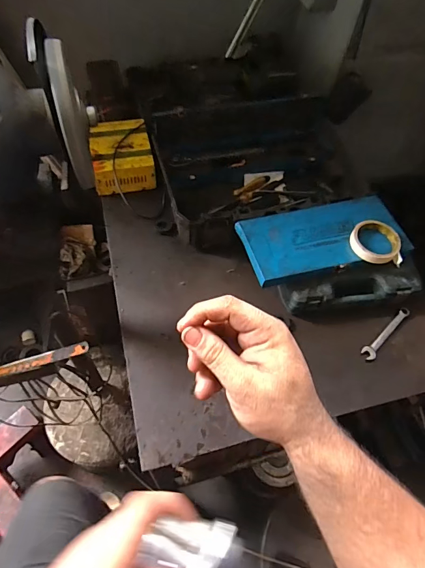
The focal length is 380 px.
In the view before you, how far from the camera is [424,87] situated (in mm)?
1093

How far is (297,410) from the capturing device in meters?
0.269

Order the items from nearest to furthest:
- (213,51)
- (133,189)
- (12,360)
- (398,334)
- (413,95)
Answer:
(12,360) < (398,334) < (133,189) < (413,95) < (213,51)

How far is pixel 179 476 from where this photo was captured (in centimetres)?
106.0

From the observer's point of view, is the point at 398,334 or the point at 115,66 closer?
the point at 398,334

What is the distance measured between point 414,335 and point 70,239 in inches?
41.47

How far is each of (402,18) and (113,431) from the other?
1.381 m

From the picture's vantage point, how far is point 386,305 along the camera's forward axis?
0.755m

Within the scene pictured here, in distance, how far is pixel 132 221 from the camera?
2.566 ft

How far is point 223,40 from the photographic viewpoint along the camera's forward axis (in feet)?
3.954

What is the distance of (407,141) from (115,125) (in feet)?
3.035

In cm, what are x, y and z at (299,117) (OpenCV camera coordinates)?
(21.2, -40.4, 91.9)

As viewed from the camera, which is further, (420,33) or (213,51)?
(213,51)

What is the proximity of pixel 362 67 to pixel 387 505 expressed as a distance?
112.5 cm

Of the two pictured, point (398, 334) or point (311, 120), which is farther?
point (311, 120)

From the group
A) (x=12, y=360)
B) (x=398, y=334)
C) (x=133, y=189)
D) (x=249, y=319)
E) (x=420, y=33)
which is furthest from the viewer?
(x=420, y=33)

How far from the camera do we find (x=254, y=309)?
0.286 meters

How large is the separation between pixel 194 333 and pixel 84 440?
3.474 ft

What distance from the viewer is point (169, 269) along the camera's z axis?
2.559 ft

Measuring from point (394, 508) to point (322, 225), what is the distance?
1.853ft

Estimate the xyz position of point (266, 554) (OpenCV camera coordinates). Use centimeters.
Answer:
(16.7, 83.0, 116.1)

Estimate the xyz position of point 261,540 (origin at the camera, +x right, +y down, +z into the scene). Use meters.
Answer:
(0.151, 0.799, 1.178)

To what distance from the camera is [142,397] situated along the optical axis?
65.3 cm
